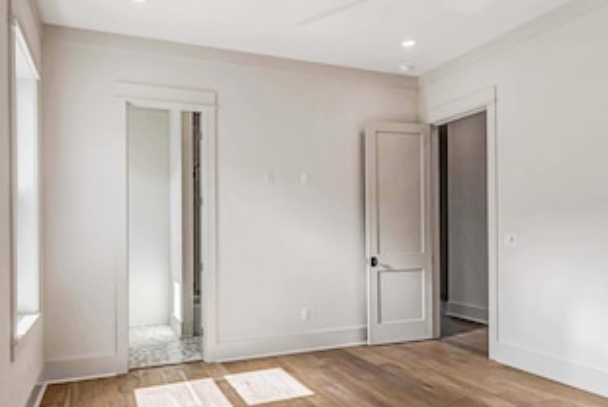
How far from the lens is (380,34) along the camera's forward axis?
4.09 m

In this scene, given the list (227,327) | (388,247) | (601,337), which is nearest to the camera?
(601,337)

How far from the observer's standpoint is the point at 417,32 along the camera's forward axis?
4.09m

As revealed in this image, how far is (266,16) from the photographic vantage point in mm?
3682

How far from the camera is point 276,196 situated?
448 centimetres

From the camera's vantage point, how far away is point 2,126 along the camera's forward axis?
7.35 ft

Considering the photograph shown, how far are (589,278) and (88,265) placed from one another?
3.90 m

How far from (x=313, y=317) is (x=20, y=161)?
9.55 feet

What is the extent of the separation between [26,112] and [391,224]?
349cm

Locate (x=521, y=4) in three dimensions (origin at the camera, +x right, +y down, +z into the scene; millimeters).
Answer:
(1603, -1470, 3681)

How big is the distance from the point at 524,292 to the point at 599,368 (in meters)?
0.79

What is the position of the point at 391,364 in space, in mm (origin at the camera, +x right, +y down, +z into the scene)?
(761, 1449, 4084)

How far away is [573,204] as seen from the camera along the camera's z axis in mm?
3662

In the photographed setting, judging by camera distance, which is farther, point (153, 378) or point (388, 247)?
point (388, 247)

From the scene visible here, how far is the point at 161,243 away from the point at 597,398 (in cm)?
468

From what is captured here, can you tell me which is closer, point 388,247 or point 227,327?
point 227,327

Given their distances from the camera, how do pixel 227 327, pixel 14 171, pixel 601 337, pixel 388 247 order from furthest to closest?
pixel 388 247 > pixel 227 327 > pixel 601 337 > pixel 14 171

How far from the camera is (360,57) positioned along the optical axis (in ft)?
15.3

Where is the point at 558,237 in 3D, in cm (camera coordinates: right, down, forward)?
(198, 29, 378)

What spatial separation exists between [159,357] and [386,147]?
3103 millimetres

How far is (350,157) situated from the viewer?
4883 mm

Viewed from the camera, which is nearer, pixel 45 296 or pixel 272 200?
pixel 45 296

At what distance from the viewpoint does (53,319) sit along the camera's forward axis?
3566mm
